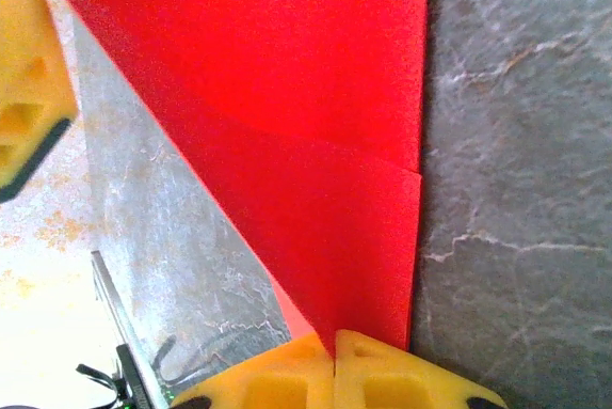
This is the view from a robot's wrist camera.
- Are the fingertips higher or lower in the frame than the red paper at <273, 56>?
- lower
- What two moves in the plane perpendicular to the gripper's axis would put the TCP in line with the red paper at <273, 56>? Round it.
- left by 1 centimetre / up by 6 centimetres
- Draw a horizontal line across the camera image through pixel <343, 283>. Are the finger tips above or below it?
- below
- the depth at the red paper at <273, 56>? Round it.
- 8 centimetres
